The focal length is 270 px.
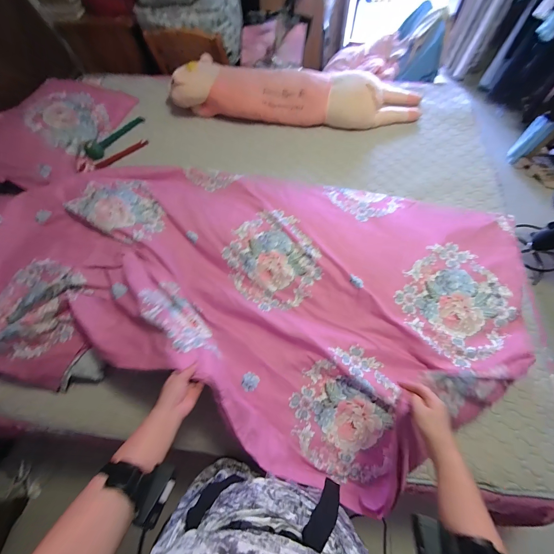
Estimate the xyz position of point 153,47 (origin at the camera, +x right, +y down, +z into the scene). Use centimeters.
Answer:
(-63.9, -118.7, 137.4)

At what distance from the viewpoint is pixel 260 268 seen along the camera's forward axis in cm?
91.7

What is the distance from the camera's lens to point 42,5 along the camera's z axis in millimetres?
1294

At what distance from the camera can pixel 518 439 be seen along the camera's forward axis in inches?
27.59

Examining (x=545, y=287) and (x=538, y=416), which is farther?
(x=545, y=287)

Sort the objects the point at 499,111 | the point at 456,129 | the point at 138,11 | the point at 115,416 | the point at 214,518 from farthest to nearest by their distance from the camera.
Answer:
the point at 499,111 > the point at 138,11 > the point at 456,129 > the point at 115,416 > the point at 214,518

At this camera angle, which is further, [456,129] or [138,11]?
[138,11]

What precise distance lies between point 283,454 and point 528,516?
67.5 centimetres

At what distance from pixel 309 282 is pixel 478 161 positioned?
90.9 cm

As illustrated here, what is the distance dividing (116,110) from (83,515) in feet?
5.09

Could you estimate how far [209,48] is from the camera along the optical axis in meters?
1.42

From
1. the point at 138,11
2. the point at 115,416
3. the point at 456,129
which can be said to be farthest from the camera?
the point at 138,11

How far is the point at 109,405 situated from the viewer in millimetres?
869

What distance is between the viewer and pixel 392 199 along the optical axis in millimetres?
1012

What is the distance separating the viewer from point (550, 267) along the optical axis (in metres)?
1.41

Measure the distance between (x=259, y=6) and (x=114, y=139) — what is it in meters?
1.07

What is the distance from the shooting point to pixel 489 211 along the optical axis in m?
1.00

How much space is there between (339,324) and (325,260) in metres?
0.21

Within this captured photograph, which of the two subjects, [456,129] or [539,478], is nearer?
[539,478]

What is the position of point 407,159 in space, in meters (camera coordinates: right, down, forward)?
(0.559, -0.501, 1.141)

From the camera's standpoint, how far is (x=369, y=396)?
76.0 cm

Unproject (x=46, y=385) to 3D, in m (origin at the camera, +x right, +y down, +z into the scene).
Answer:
(-0.797, 0.376, 0.904)

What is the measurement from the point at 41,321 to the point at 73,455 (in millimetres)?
1043
